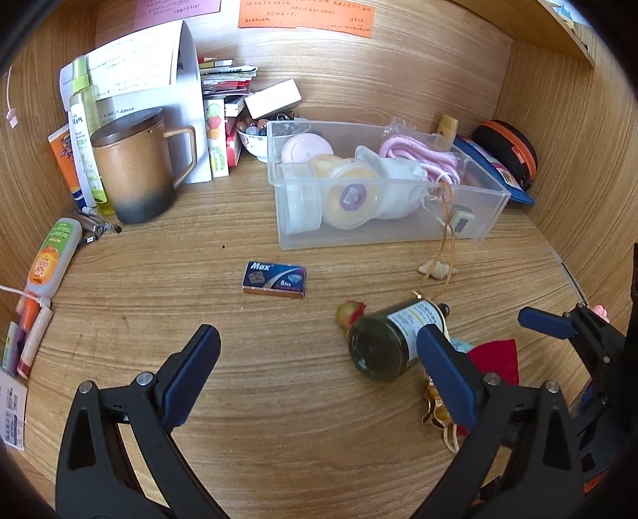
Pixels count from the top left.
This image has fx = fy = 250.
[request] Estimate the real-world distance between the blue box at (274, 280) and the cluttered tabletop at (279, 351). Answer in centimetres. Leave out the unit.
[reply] 5.7
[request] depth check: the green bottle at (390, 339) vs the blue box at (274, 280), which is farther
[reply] blue box
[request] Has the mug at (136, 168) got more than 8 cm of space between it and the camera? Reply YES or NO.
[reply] YES
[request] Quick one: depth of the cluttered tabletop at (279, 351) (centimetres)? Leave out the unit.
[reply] 15.6
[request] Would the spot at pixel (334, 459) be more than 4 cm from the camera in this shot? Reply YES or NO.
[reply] YES
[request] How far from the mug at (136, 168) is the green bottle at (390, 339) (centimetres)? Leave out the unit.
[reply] 26.1
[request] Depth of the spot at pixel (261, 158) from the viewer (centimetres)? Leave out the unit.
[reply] 32.4
